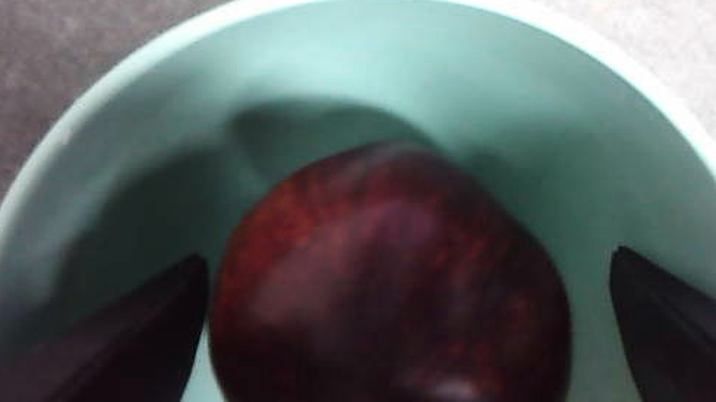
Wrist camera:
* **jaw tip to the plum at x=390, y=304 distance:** 28 mm
